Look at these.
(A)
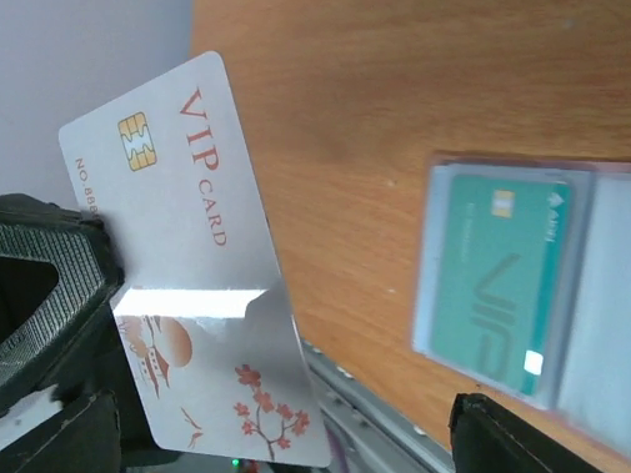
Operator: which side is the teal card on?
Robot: right
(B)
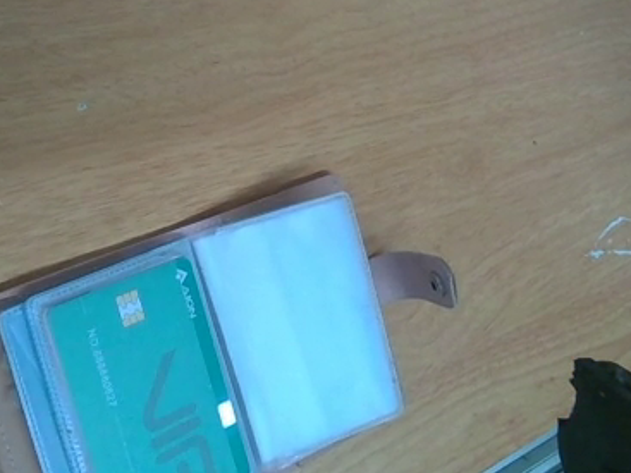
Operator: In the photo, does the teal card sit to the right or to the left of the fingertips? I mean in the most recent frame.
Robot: left
